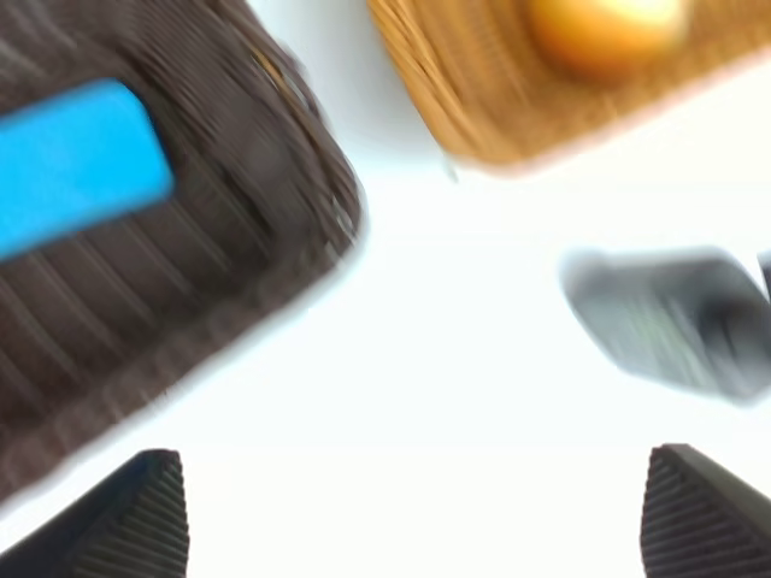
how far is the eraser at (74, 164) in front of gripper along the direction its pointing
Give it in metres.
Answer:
0.19 metres
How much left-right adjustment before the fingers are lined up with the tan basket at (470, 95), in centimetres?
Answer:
right 3 centimetres
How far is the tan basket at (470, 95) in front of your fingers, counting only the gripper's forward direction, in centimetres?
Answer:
24 centimetres
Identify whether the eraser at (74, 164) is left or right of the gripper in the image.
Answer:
left
